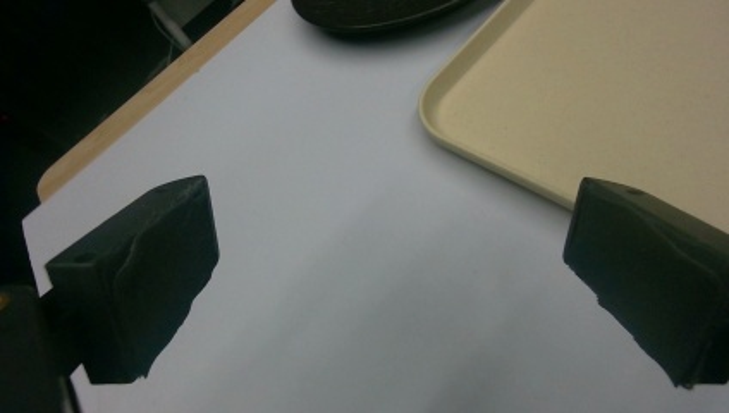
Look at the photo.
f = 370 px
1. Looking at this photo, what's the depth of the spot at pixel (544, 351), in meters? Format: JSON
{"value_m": 0.141}
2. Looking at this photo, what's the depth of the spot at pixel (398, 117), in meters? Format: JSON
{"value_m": 0.234}
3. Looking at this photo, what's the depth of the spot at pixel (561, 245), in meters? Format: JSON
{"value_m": 0.160}
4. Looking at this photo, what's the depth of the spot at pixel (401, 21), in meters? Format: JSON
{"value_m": 0.263}
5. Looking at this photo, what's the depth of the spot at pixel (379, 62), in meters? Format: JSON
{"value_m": 0.272}
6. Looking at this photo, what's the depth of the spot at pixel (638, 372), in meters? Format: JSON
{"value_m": 0.128}
